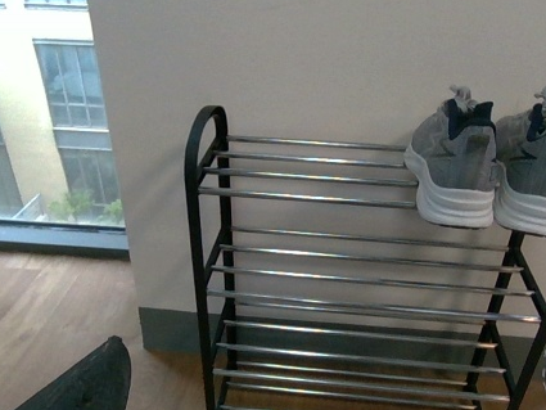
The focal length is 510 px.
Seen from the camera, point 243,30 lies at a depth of sixty-nine centimetres.
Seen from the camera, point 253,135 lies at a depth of seventy-five centimetres.
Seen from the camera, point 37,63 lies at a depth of one hundred nineteen centimetres.
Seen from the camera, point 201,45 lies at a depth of seventy centimetres.
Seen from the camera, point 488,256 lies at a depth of eighty centimetres.
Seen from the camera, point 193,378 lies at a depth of ninety-one centimetres.
